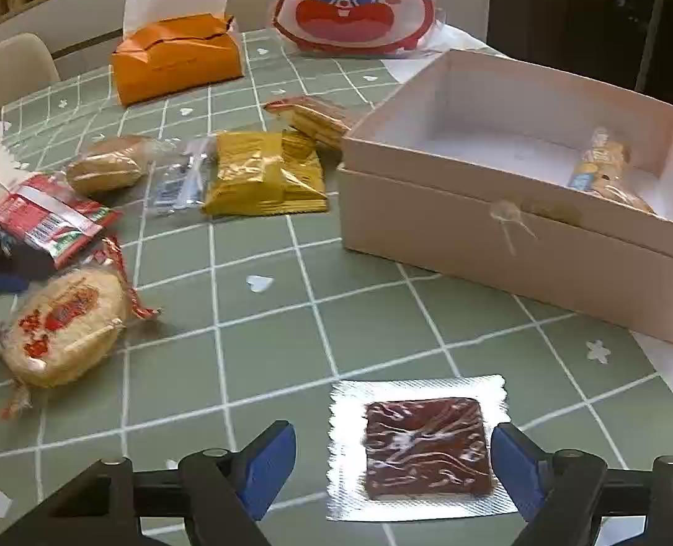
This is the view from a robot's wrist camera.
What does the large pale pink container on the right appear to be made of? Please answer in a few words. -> Cardboard or paperboard
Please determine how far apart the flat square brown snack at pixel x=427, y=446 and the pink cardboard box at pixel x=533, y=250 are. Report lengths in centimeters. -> 10.5
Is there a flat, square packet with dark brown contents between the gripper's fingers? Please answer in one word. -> Yes
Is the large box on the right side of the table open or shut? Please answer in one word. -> Open
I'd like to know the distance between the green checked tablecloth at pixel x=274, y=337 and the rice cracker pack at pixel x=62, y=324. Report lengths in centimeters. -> 11.5
